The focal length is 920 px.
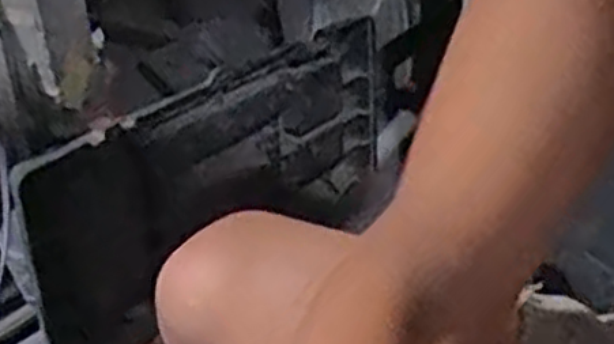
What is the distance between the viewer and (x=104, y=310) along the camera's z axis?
771 mm

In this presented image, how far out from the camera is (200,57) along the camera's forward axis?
138.4 cm

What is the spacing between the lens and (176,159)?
78.1 centimetres

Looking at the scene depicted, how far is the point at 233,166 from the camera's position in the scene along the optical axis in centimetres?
84.3

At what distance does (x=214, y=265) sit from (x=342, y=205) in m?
0.473

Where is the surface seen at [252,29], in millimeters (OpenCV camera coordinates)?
(-93, -244, 1555)

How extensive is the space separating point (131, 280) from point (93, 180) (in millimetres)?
119

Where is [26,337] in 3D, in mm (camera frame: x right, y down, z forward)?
(-312, 185, 1024)

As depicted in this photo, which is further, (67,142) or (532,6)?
(67,142)

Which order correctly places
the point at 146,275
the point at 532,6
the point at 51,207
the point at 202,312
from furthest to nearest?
the point at 146,275
the point at 51,207
the point at 202,312
the point at 532,6

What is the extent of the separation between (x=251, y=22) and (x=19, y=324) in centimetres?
68.8

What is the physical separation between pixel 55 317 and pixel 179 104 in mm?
197

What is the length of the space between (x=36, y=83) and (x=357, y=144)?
0.370 meters

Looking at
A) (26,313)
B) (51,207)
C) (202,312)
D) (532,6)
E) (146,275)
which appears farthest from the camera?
(26,313)

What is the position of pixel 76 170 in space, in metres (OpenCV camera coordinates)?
(-0.172, -0.001, 0.684)

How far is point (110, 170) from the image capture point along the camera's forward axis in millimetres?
718

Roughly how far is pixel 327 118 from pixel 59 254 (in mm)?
321

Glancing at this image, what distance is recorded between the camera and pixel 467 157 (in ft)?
1.123

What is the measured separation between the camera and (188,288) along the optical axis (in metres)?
0.497

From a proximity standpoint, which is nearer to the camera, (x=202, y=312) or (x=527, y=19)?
(x=527, y=19)

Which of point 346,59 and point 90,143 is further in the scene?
point 346,59

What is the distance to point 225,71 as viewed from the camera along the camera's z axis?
2.573ft

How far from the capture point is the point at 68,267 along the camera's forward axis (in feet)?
2.370
